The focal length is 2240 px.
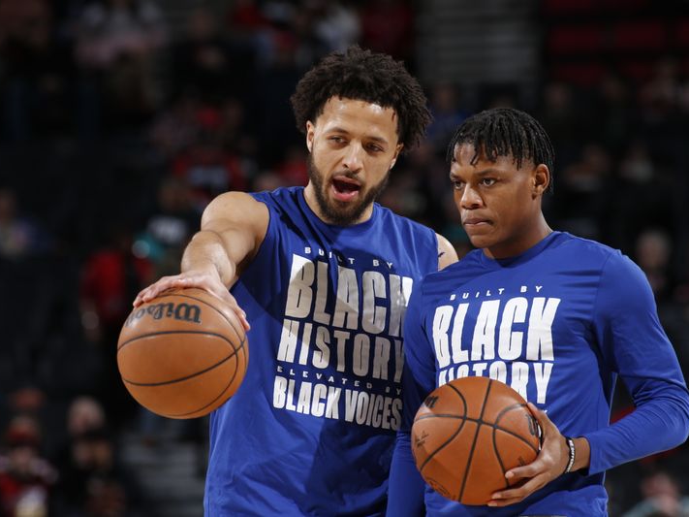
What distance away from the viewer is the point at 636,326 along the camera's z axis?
640 cm

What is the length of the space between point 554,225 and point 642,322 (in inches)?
568

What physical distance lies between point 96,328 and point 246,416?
12.1m

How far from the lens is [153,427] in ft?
61.8

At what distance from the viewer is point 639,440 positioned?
6.22 metres

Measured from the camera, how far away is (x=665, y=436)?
6.25 meters

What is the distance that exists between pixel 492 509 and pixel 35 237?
636 inches

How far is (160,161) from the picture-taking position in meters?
24.1

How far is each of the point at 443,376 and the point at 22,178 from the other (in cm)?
1701

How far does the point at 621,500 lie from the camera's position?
53.5 feet

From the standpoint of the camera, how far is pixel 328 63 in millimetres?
8164

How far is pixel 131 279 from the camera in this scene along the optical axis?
19357 mm

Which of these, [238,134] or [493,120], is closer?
[493,120]

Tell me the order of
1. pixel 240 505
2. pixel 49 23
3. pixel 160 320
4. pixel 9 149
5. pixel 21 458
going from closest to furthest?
1. pixel 160 320
2. pixel 240 505
3. pixel 21 458
4. pixel 9 149
5. pixel 49 23

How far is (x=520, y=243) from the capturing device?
693cm

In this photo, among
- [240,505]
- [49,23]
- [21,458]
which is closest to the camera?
[240,505]

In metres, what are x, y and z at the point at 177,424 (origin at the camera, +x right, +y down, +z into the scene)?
(-1.43, 1.42, 19.20)

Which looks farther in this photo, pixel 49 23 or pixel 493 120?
pixel 49 23

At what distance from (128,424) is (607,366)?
12979mm

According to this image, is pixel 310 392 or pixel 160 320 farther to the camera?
pixel 310 392

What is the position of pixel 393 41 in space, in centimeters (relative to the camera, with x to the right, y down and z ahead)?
(65, -285, 2939)

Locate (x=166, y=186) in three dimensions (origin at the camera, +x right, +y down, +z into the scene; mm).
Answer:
(-1676, -674, 21076)

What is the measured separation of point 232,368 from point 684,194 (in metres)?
15.6
